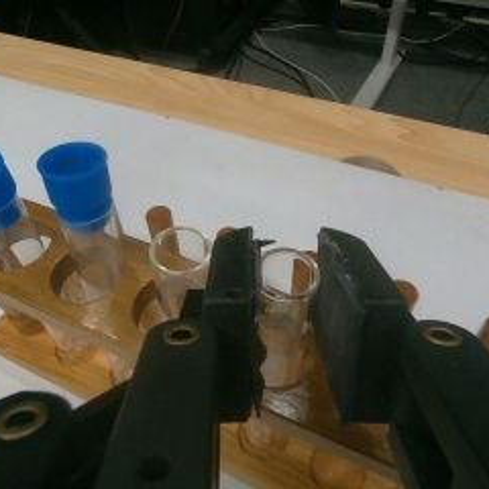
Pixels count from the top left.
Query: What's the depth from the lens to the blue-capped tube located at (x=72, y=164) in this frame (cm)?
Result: 11.0 cm
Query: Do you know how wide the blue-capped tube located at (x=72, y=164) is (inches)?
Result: 0.5 in
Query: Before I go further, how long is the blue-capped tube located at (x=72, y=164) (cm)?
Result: 4.2 cm
